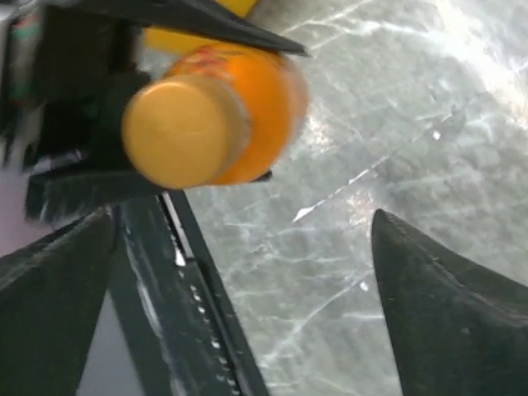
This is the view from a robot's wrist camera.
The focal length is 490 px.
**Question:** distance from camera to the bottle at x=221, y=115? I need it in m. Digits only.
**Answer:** 0.164

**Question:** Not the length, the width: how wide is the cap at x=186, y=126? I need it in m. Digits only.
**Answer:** 0.043

